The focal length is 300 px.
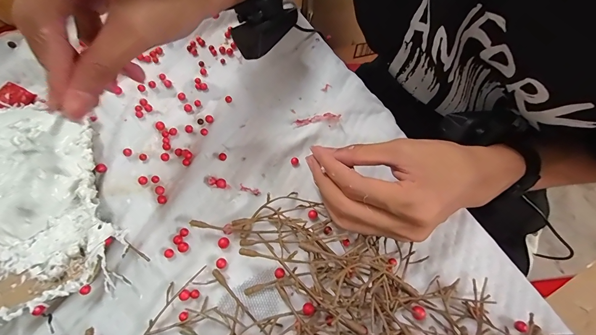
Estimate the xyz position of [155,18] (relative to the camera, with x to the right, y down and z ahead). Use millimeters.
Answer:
(-81, -85, 169)

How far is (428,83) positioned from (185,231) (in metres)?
0.291

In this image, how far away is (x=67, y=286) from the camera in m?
0.198

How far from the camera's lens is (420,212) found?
0.184 m

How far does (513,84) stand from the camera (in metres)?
0.243

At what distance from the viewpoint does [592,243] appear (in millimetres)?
1139

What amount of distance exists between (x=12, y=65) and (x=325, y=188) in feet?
1.135

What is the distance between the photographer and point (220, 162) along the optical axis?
10.43 inches

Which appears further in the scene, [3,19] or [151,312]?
[3,19]

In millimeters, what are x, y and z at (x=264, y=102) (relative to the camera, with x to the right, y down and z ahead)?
(-35, -68, 311)

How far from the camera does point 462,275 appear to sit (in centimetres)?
22.9

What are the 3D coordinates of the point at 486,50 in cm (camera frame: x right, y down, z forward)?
(16.1, -10.0, 25.2)

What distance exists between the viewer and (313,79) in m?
0.331

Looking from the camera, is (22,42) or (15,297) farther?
(22,42)

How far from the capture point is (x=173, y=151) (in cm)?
27.5

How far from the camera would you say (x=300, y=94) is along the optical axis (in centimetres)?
31.8

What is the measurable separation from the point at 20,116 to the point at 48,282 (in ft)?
0.510

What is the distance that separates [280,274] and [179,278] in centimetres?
7.6

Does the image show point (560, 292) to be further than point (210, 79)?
Yes

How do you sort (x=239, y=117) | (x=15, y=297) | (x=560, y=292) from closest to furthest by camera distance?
1. (x=15, y=297)
2. (x=239, y=117)
3. (x=560, y=292)

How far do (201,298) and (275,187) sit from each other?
0.338 ft

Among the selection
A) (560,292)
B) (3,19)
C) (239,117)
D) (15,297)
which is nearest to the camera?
(15,297)

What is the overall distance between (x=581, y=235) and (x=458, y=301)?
1394 mm
